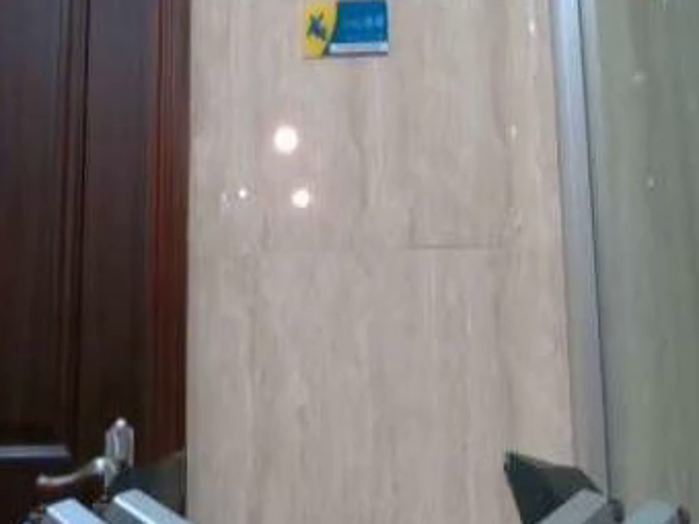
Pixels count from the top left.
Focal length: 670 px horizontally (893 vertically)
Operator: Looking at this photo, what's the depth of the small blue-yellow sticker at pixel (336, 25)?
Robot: 92.0 centimeters
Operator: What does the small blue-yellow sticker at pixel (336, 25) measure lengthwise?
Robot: 11.6 centimeters
